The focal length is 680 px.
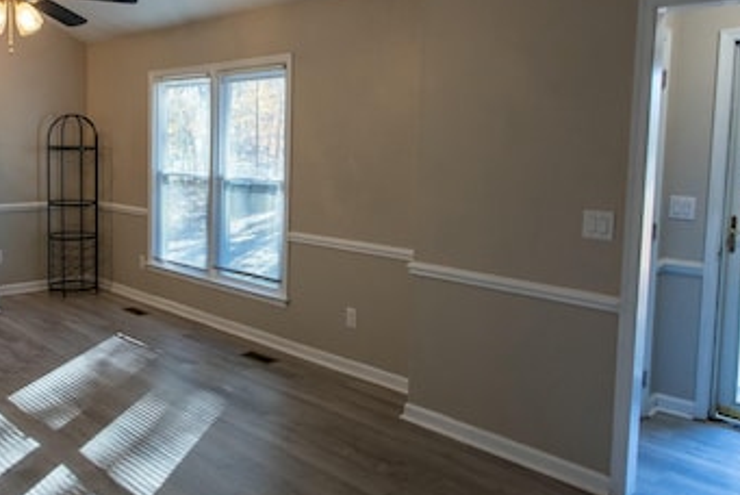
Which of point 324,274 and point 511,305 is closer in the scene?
point 511,305

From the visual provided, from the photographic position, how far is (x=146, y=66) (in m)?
5.62

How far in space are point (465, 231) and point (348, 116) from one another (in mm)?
1235

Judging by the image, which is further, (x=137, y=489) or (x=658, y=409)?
(x=658, y=409)

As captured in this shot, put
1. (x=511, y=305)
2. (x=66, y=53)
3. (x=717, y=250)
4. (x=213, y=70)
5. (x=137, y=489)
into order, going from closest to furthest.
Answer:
(x=137, y=489) → (x=511, y=305) → (x=717, y=250) → (x=213, y=70) → (x=66, y=53)

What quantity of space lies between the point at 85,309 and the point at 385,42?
137 inches

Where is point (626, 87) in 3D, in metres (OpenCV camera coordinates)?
(1.03, -0.67, 2.93)

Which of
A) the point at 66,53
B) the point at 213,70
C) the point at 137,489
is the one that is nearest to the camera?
the point at 137,489

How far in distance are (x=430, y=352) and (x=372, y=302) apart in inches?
28.4

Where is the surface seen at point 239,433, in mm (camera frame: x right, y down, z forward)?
(-674, 935, 3459)

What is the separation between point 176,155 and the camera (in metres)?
5.61

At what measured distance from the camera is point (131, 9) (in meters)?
5.14

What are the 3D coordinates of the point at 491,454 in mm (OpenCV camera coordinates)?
(553, 976, 3447)

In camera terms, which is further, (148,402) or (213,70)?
(213,70)

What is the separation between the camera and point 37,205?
20.0 ft

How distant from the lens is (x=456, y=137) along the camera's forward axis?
3.44m

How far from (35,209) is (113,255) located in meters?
0.87

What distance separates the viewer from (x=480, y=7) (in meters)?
3.26

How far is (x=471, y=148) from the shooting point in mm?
3388

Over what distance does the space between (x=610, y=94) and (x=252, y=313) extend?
3017 millimetres

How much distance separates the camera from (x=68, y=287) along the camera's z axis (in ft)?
20.6

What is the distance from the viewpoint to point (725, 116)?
386 centimetres

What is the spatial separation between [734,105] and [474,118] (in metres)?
1.51
